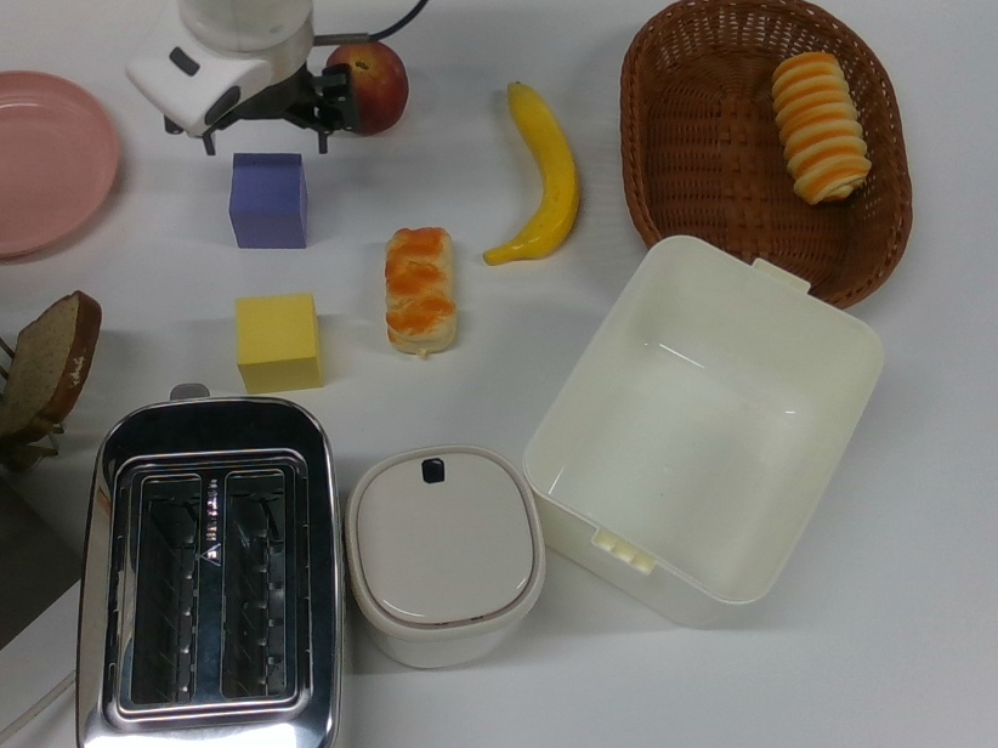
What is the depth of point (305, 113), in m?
0.85
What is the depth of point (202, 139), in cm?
87.7
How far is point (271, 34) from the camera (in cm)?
67.9
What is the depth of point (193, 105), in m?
0.70
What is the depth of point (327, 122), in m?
0.86
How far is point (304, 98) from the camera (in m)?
0.82
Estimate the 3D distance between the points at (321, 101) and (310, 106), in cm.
2.0
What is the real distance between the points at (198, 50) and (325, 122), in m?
0.17
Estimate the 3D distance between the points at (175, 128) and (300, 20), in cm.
19.7
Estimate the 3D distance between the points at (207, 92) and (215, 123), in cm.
14.0
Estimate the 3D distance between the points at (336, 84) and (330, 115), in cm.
5.1
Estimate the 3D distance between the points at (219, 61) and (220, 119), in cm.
13.7
